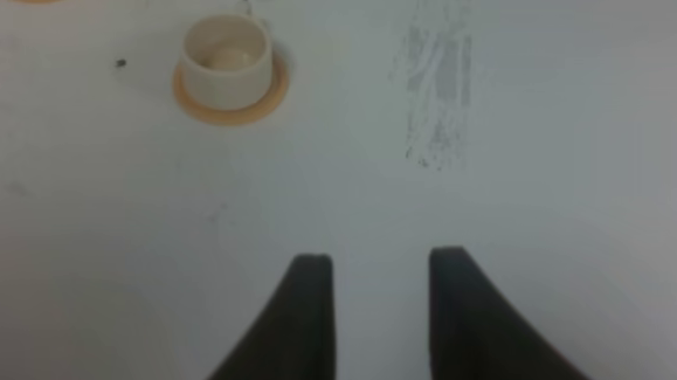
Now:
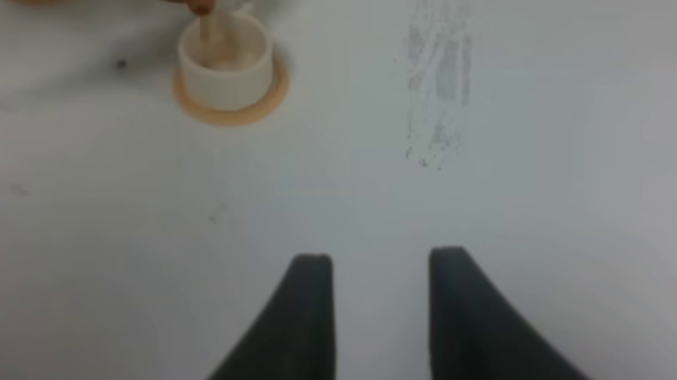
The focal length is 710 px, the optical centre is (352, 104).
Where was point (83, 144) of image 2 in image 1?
[82, 143]
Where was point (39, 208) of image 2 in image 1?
[37, 207]
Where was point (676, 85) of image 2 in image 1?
[675, 87]
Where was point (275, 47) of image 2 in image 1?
[274, 47]
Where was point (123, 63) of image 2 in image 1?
[122, 62]
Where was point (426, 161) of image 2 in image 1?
[425, 162]
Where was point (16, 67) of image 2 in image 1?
[15, 65]
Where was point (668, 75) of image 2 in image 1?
[667, 76]
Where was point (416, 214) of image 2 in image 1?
[416, 214]
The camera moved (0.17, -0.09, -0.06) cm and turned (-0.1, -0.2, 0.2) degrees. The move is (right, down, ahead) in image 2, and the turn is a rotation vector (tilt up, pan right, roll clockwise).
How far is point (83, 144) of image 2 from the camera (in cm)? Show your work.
Match in image 1: (82, 143)
Lens distortion: small
Corrected for the turn = (82, 143) rotated by (0.1, 0.2, -0.2) degrees = (85, 143)
Disparity in x = 85 - 83 = 2 px, too small to triangulate
Depth by eye: about 43.2 cm
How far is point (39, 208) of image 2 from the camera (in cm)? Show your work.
Match in image 1: (37, 207)
Lens distortion: small
Corrected for the turn = (37, 207) rotated by (0.1, 0.2, -0.2) degrees = (40, 207)
Disparity in x = 40 - 39 = 1 px, too small to triangulate
Depth by eye: about 40.2 cm
